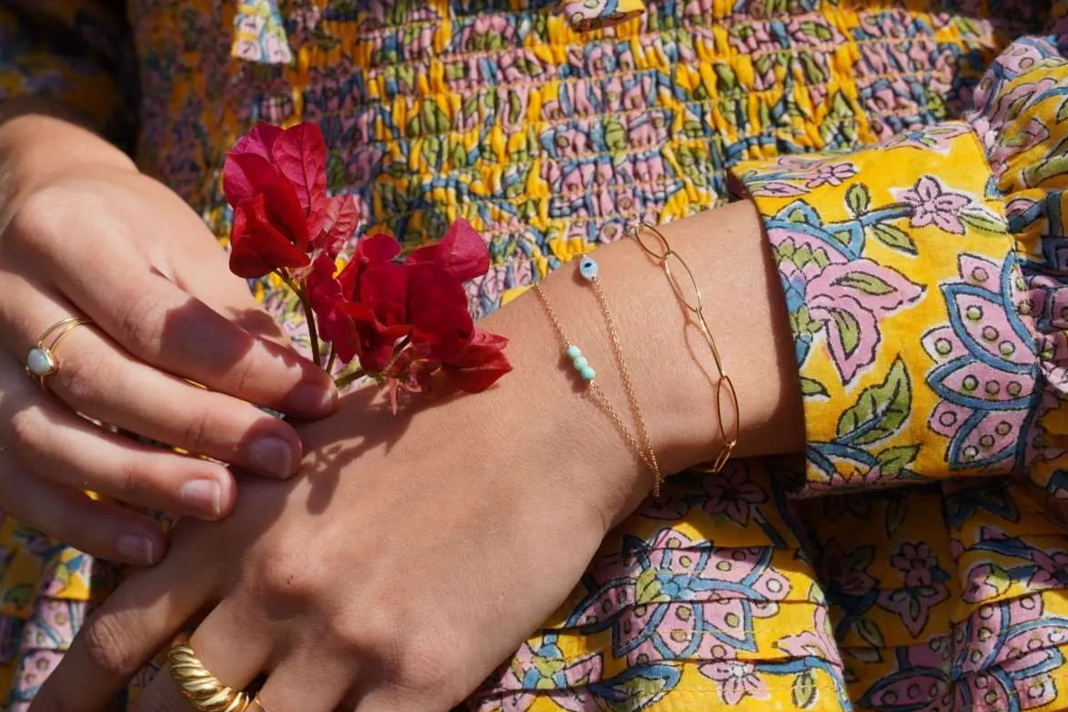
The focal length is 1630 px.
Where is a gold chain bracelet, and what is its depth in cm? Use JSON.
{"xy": [703, 327], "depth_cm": 36.9}
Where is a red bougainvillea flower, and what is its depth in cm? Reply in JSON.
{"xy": [410, 311], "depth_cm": 34.9}
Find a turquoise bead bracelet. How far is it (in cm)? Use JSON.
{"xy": [590, 372], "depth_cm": 36.7}
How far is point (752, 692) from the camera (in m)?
0.360
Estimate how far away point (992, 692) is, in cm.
35.7
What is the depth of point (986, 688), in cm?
35.9
